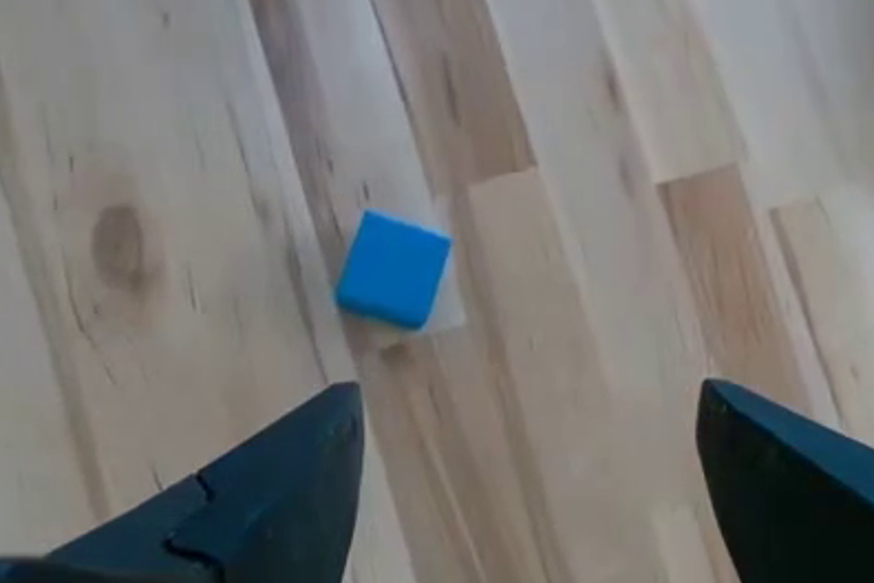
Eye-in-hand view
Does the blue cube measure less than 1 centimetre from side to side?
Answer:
No
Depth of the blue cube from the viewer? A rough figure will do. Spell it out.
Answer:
Twenty-three centimetres
